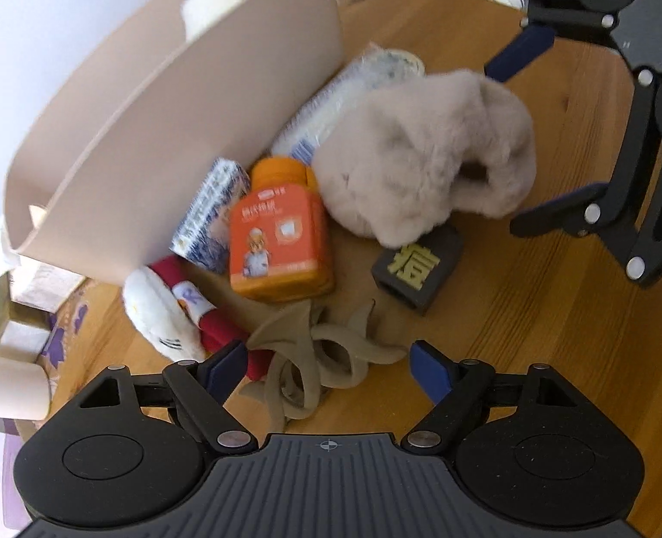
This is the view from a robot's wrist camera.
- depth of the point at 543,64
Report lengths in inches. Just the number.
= 8.2
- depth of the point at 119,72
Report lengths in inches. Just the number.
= 9.0
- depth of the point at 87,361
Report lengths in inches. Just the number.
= 8.8
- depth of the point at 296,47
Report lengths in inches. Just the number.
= 7.2
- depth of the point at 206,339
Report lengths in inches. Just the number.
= 6.8
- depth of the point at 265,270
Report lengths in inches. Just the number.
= 6.4
